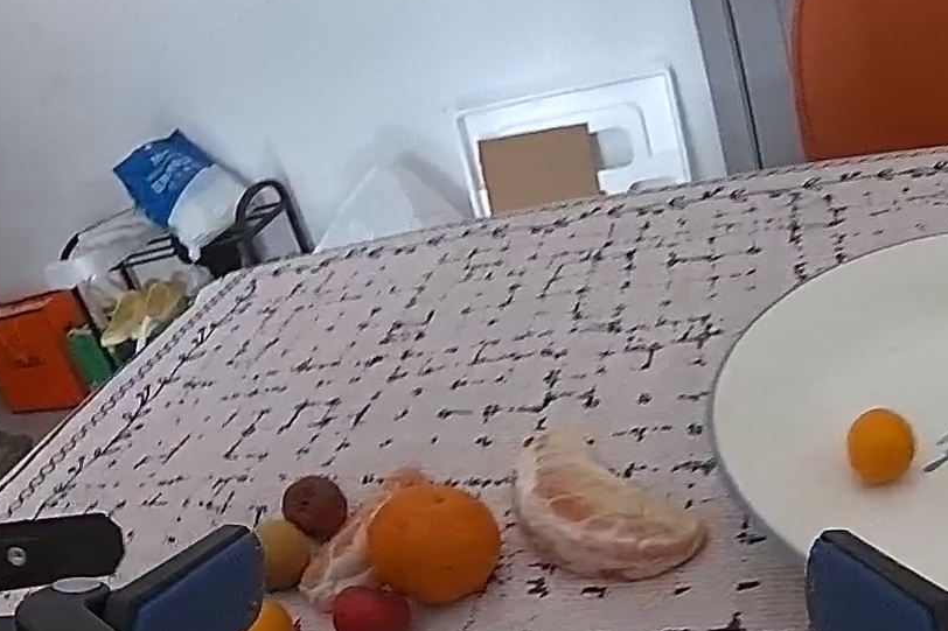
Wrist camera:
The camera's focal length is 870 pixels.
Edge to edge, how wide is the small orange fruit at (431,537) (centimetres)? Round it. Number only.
4
